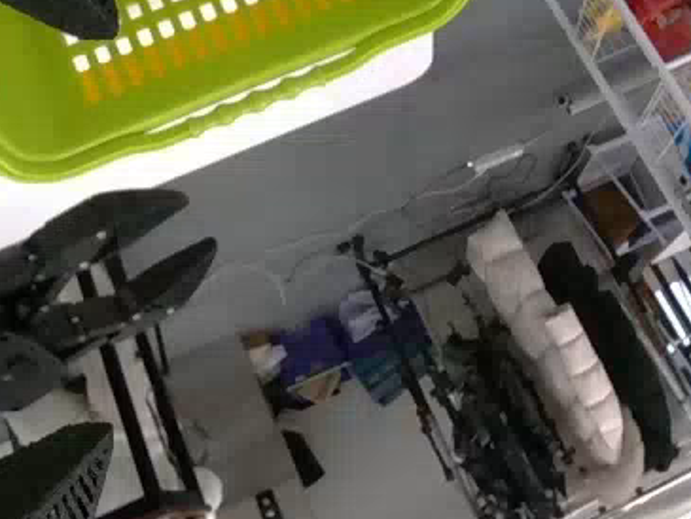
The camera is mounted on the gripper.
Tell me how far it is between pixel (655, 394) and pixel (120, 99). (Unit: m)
3.069
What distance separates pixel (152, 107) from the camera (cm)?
40.0
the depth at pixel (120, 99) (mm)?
401
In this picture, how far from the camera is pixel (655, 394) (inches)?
119.7
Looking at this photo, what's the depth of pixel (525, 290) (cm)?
319.3
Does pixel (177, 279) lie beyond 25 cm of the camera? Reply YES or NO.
YES
